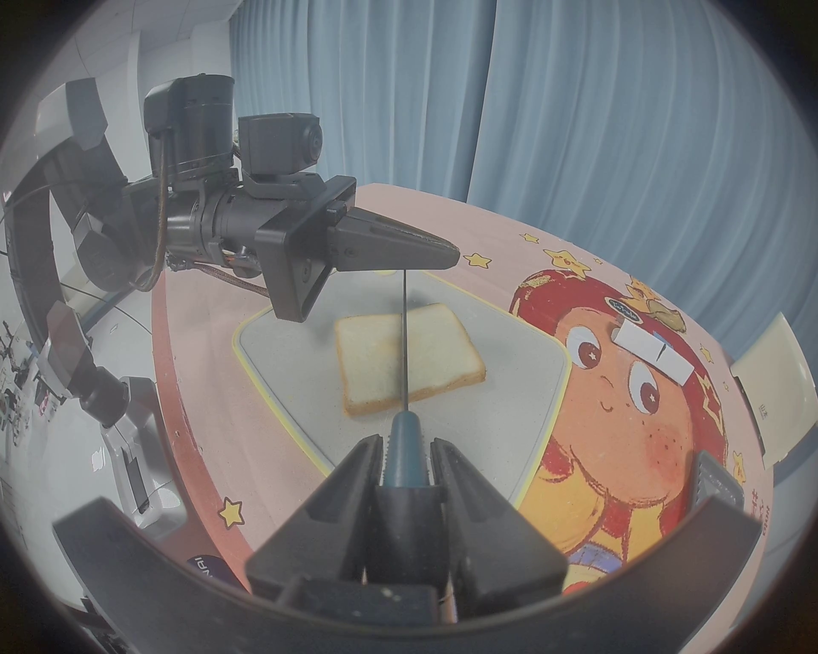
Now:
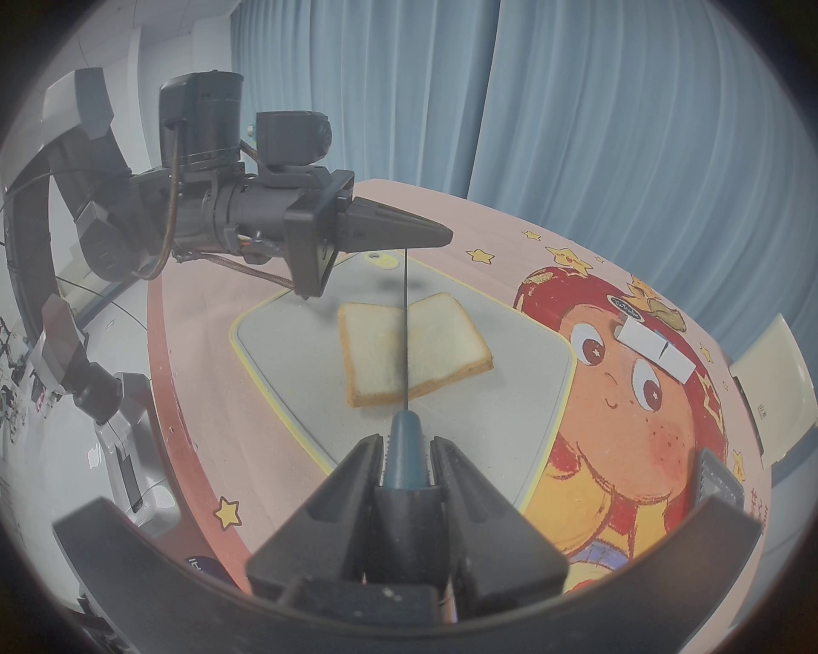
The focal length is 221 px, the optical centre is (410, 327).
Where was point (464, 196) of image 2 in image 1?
[464, 199]
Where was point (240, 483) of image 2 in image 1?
[243, 484]
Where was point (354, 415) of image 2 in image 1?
[350, 420]
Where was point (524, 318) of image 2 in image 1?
[519, 323]
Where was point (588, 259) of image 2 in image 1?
[586, 261]
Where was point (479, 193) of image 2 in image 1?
[478, 196]
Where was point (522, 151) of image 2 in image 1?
[520, 152]
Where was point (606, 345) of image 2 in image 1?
[602, 348]
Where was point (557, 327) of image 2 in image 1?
[553, 331]
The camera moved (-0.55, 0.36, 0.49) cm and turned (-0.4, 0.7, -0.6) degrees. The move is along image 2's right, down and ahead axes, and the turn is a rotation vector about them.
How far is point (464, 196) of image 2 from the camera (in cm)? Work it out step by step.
Same point in image 1: (464, 199)
Lens distortion: too large to triangulate
Depth by eye ≈ 87.3 cm
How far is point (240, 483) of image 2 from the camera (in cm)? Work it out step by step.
Same point in image 1: (243, 484)
Lens distortion: too large to triangulate
Depth by eye ≈ 9.3 cm
